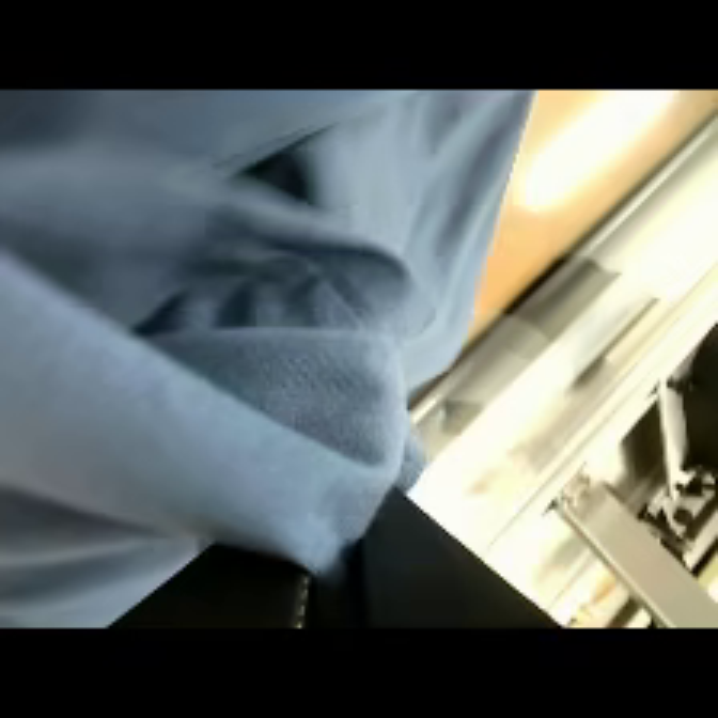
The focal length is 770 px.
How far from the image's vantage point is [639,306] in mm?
532

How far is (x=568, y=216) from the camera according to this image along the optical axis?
1.541 ft

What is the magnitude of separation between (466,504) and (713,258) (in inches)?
11.05

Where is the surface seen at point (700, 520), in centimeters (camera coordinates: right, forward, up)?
(29.3, 61.6, -12.0)

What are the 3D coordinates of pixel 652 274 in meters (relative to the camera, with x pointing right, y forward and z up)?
(0.218, 0.528, 0.067)

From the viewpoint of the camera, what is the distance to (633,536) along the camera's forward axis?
48.0cm

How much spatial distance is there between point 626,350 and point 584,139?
0.555 ft

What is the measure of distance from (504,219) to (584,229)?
0.09 m

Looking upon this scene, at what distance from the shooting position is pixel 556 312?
48.8cm

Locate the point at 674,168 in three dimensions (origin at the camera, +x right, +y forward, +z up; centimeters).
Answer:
(23.2, 52.5, 13.9)

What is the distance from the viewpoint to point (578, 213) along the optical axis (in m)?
0.47

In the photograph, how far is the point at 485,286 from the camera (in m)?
0.44

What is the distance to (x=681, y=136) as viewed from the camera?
51.8 centimetres

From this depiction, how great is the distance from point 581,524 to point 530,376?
106 millimetres

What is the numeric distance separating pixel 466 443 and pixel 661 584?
13.7cm

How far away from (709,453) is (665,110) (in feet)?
0.88

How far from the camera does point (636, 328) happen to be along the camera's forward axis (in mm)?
545

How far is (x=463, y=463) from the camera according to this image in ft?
1.52
